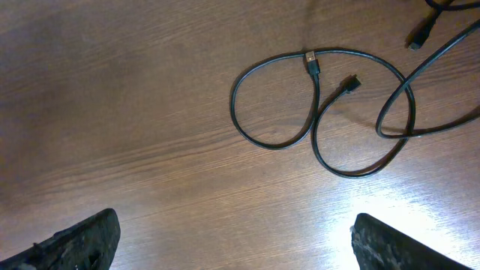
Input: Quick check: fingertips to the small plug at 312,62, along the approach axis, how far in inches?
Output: 11.1 in
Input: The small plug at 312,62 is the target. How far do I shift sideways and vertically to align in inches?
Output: Right: 4.0 in; up: 0.9 in
